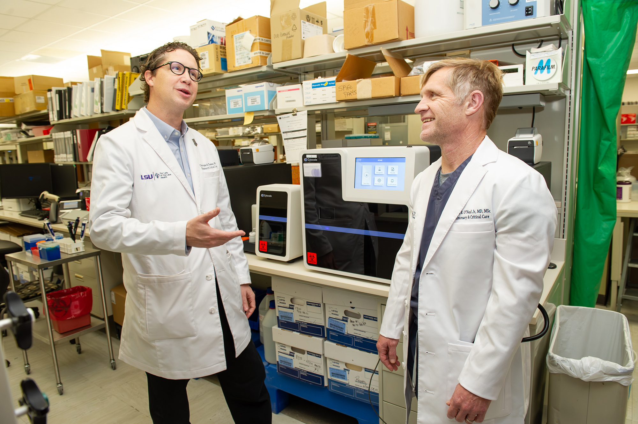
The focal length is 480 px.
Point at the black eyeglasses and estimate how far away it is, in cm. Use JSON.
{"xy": [181, 69], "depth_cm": 161.1}
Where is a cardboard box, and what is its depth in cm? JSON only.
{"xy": [351, 319], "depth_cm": 192.4}
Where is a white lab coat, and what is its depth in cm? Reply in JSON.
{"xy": [474, 286], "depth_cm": 130.3}
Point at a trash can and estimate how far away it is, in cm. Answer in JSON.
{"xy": [70, 308], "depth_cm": 260.7}
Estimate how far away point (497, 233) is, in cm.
126.5
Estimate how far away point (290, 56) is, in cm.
242.4
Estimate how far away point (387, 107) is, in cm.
215.4
